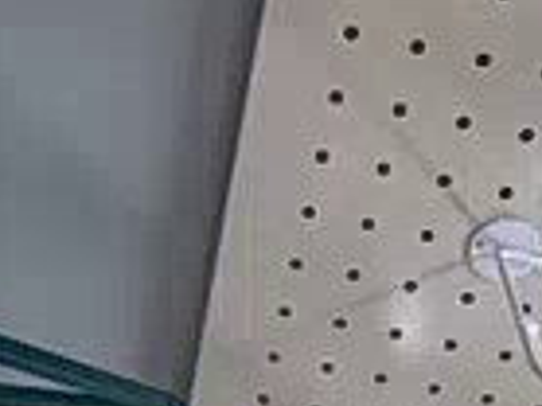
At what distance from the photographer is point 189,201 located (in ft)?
1.454

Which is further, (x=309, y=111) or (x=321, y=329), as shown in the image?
(x=321, y=329)

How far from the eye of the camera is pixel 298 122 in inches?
15.43

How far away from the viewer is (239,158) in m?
0.401

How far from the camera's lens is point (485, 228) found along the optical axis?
0.407 metres

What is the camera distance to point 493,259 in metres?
0.414

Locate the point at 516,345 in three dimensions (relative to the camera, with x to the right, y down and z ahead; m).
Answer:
(0.125, 0.073, 0.436)

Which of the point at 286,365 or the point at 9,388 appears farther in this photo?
the point at 286,365

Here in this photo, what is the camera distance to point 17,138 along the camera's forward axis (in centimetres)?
43.5

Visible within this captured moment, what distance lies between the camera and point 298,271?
42.5cm

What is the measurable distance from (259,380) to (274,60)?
17.6 centimetres

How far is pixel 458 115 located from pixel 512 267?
83 millimetres

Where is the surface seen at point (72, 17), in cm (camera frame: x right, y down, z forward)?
(-9.6, -8.9, 40.6)

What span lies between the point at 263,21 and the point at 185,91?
0.207 feet

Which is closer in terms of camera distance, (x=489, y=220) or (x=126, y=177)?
(x=489, y=220)

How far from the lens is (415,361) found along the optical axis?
17.45 inches

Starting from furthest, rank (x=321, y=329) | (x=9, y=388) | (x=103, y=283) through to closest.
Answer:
(x=103, y=283), (x=321, y=329), (x=9, y=388)

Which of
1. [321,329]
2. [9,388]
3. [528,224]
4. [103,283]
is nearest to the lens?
[9,388]

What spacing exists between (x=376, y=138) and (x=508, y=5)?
7.9 centimetres

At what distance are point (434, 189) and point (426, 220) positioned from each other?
0.017 meters

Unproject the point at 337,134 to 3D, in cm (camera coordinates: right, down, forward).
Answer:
(3.0, -3.1, 39.3)

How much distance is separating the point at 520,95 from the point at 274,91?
0.353ft

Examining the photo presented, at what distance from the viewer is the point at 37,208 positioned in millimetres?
452
